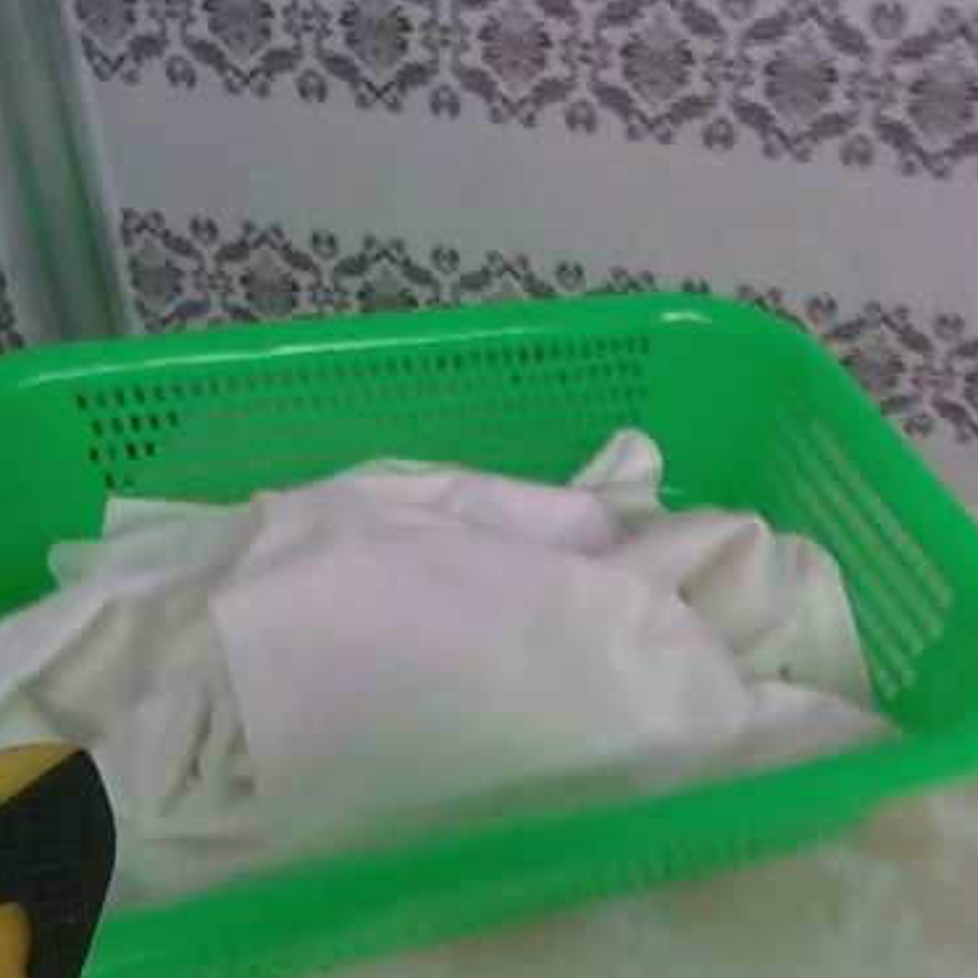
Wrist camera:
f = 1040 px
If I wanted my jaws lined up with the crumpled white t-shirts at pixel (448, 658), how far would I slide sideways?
It comes to 4.8 cm to the left.
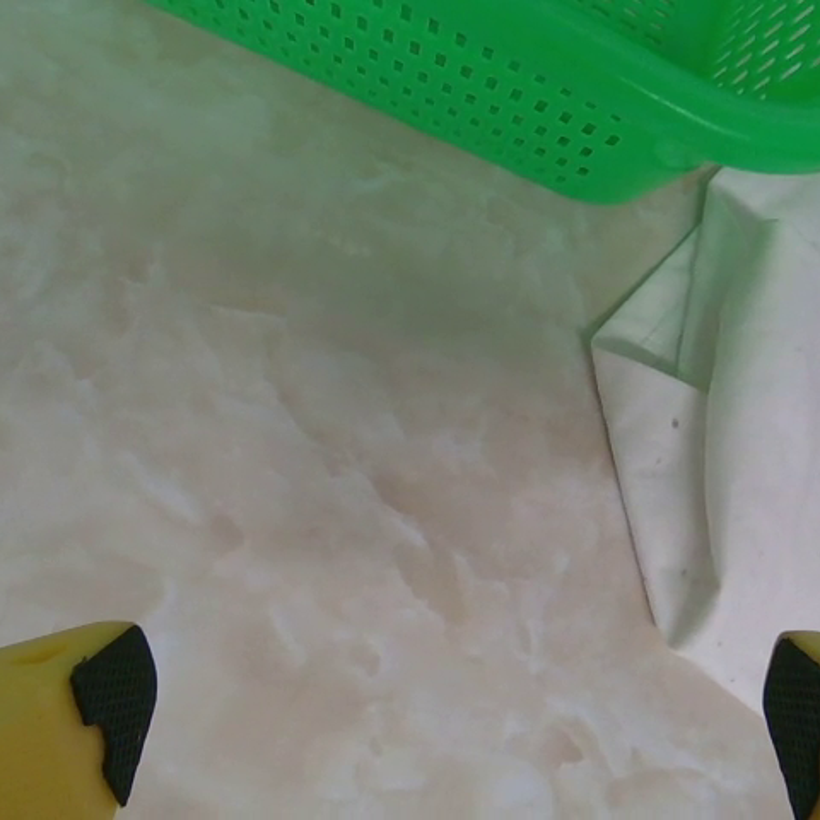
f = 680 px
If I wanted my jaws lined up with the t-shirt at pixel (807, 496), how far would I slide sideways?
It comes to 12.5 cm to the right.
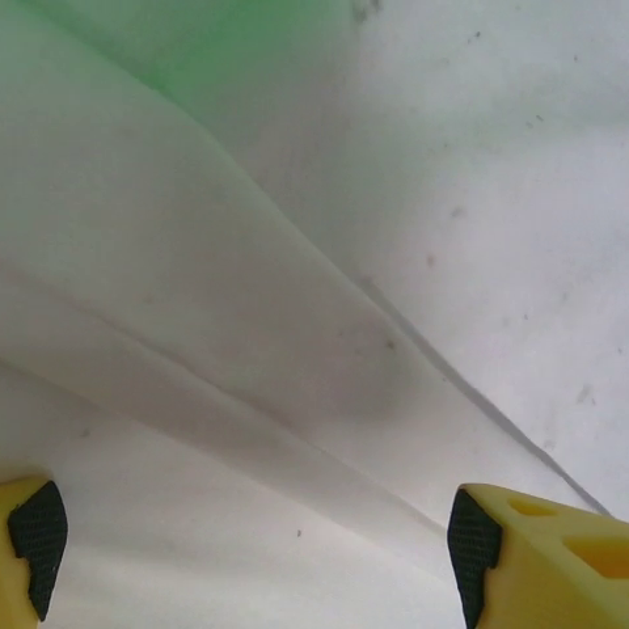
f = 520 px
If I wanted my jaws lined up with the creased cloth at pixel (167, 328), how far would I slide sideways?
It comes to 1.8 cm to the left.
